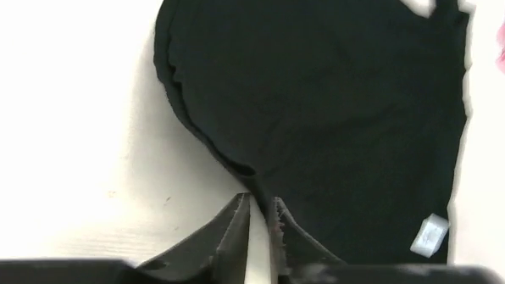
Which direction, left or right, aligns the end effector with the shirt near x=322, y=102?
I'd say right.

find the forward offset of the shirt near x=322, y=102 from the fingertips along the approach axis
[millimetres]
241 mm or so.

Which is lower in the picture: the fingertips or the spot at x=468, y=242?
The spot at x=468, y=242 is lower in the picture.

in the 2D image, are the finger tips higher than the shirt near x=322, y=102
No.

